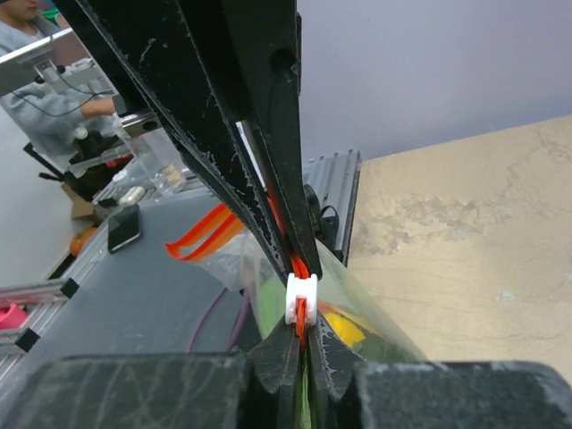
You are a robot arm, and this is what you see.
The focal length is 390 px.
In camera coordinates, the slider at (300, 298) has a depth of 134 mm.
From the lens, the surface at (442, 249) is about 466 mm away.
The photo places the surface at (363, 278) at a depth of 484 mm.
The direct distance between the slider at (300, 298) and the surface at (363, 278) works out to 366 mm.
